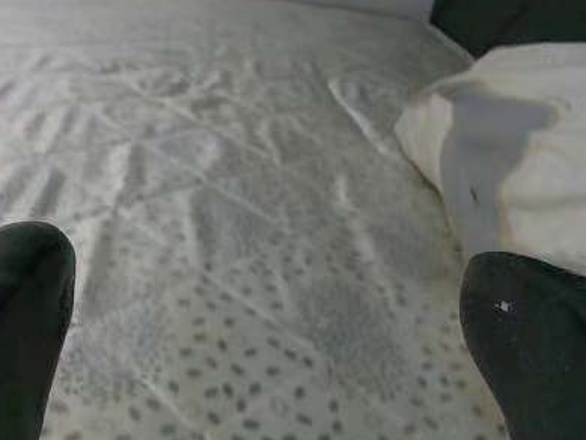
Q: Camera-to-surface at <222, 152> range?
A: Looks like 596 mm.
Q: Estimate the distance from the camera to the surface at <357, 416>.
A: I'd estimate 338 mm.
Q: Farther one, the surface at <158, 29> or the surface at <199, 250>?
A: The surface at <158, 29> is the more distant one.
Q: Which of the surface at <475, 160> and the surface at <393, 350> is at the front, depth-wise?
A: The surface at <393, 350> sits closer.
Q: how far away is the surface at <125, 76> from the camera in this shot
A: 726 mm from the camera.
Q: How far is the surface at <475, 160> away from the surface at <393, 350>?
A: Roughly 174 mm.
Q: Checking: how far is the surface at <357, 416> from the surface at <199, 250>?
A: Around 166 mm.
